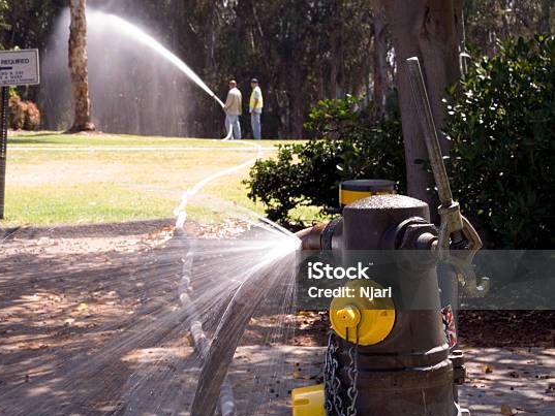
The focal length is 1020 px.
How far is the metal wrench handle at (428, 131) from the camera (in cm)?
244.1
